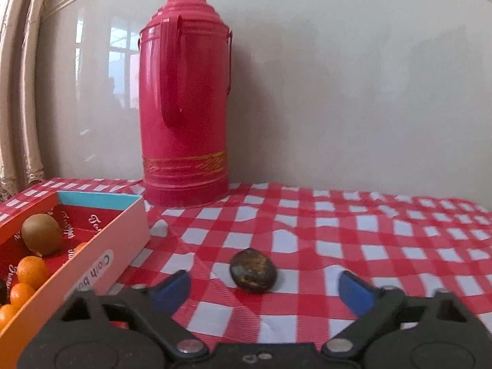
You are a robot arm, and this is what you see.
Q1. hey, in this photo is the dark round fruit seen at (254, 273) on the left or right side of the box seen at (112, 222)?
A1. right

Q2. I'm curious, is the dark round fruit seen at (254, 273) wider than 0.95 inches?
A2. Yes.

